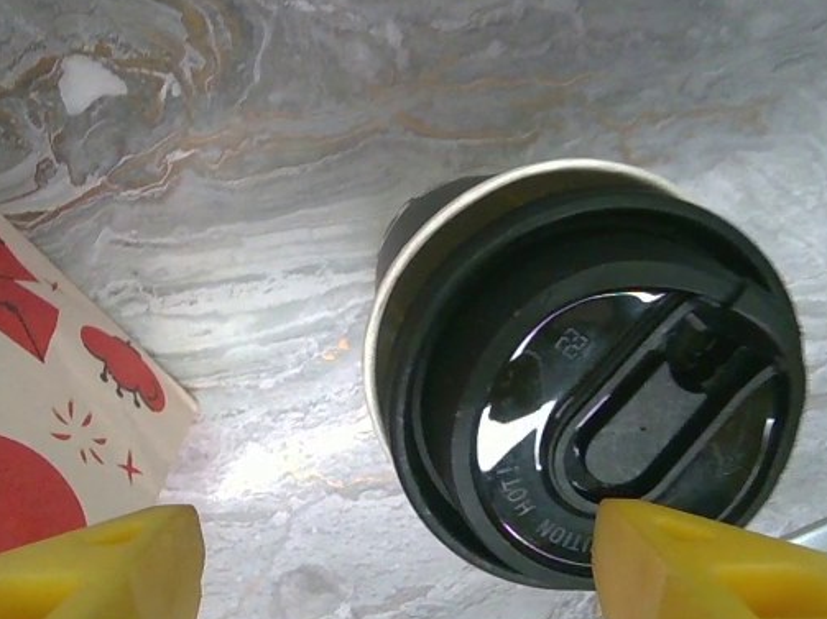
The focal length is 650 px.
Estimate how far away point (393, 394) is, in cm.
12.4
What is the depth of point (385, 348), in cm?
13.3
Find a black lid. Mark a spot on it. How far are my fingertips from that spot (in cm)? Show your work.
Where the fingertips would meet: pixel (395, 538), depth ≈ 9.3 cm
Black lid: pixel (602, 345), depth ≈ 11.8 cm
Forward = object depth − fingertip depth = 11.8 − 9.3 = 2.5 cm
Right of the fingertips ≈ 3.8 cm
Down from the fingertips ≈ -2.6 cm
Distance = √(forward² + right² + down²) = √(2.5² + 3.8² + (-2.6)²) = 5.2 cm
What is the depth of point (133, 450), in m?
0.190
